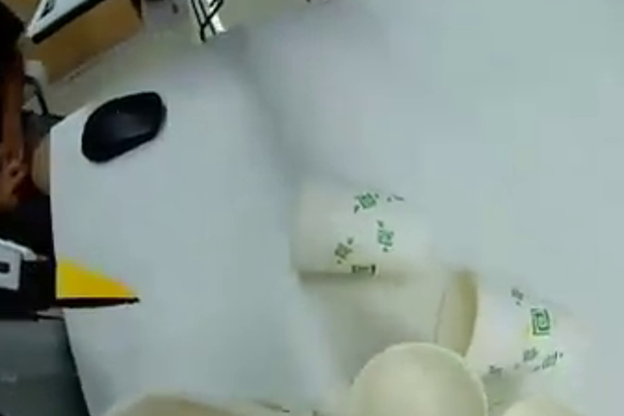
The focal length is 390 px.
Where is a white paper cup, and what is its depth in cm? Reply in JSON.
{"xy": [350, 229], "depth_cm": 23.6}
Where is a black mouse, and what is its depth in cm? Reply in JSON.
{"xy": [127, 121], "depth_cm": 31.0}
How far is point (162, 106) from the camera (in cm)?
32.4
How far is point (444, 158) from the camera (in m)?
0.321
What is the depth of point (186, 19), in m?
1.327
